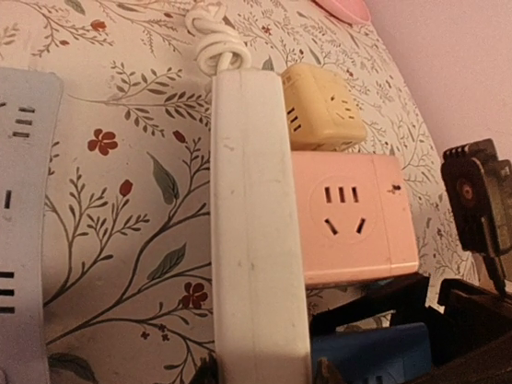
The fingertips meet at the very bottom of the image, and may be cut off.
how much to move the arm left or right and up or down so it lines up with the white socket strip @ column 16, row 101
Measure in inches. 5.2 inches to the left; 3.5 inches up
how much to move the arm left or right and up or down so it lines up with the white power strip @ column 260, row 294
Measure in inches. 0.1 inches to the left; 1.0 inches up
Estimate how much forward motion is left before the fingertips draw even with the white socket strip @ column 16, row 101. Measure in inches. 2.9 inches
